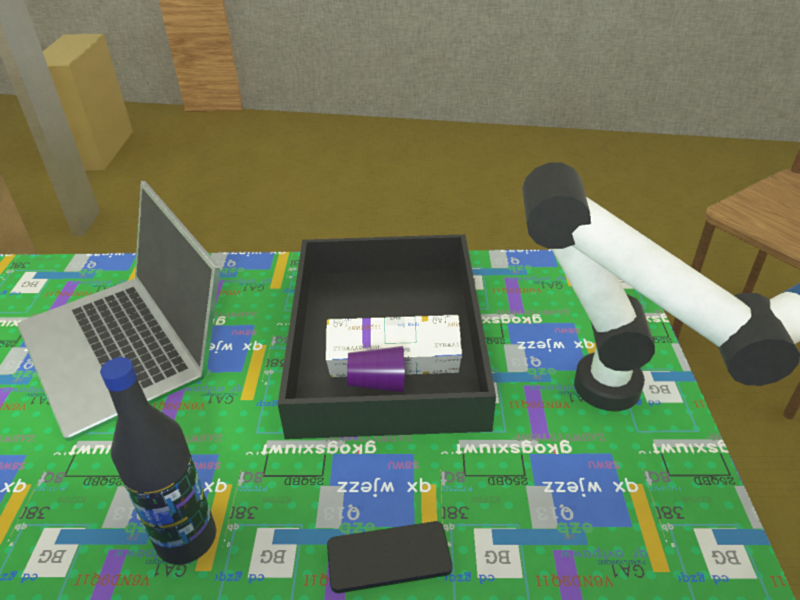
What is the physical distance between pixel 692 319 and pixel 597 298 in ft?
0.416

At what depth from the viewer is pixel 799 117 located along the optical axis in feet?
9.842

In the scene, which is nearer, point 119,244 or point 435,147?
point 119,244

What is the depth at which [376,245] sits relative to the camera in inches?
47.92

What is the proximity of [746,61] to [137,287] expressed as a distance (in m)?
2.799

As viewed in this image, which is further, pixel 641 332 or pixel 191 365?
pixel 191 365

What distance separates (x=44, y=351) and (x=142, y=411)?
526 mm

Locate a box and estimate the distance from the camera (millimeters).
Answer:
[416,334], 1006 millimeters

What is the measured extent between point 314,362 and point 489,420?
0.995 ft

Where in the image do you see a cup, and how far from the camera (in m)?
(377,369), 0.927 m

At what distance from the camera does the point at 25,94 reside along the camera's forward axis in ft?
7.259

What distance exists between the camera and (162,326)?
3.712ft

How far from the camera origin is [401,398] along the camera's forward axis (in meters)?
0.910

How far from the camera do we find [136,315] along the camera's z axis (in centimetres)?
115.4

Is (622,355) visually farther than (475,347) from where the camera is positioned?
No

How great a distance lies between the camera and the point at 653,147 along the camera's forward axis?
3.054m

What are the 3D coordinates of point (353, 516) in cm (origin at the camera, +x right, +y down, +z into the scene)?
(-6.0, 27.9, 85.4)

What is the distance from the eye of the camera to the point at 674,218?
8.492 ft

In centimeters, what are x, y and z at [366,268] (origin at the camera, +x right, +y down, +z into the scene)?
(-6.3, -5.9, 125.0)
